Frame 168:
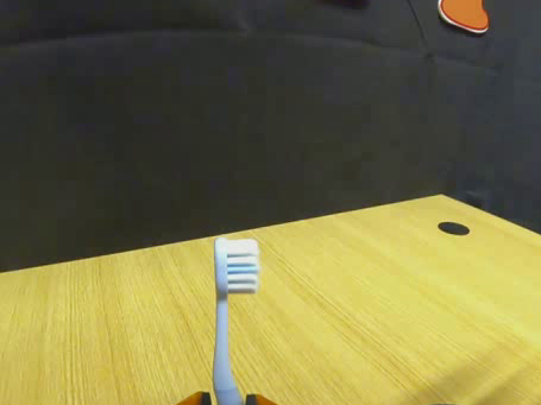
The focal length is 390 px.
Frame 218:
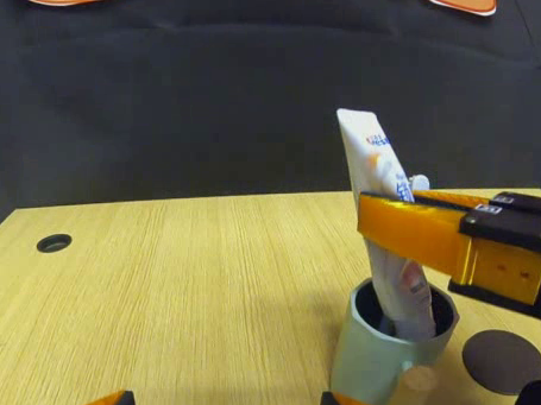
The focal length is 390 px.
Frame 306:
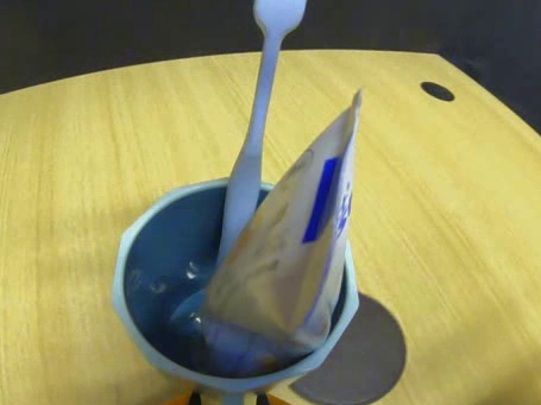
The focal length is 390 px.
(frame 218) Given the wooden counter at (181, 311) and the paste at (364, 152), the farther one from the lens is the wooden counter.
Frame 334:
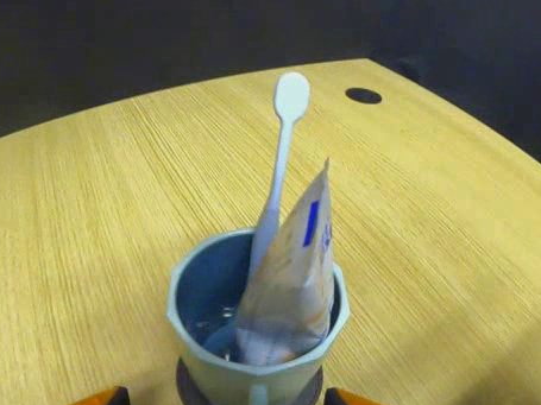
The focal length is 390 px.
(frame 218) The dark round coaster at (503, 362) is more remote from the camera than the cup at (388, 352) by 8 cm.
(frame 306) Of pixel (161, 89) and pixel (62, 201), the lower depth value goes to pixel (62, 201).
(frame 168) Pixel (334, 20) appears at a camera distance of 50 cm.
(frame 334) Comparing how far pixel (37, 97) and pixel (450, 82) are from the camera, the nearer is pixel (37, 97).
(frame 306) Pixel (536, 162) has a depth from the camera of 40 cm.
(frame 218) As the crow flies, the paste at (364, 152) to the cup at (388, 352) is 15 cm.
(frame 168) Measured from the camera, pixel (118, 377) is 28 cm away.
